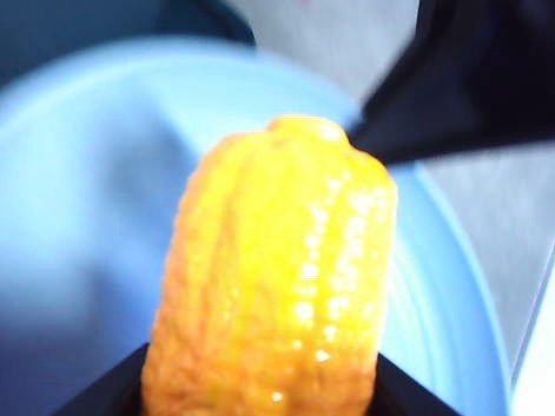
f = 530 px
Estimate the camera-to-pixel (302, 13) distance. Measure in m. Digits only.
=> 0.392
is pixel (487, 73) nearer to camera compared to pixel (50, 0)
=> yep
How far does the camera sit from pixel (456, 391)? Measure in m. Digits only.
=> 0.260
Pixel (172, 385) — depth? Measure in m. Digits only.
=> 0.086
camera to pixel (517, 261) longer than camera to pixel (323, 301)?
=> yep
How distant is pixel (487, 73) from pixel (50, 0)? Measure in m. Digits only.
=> 0.248
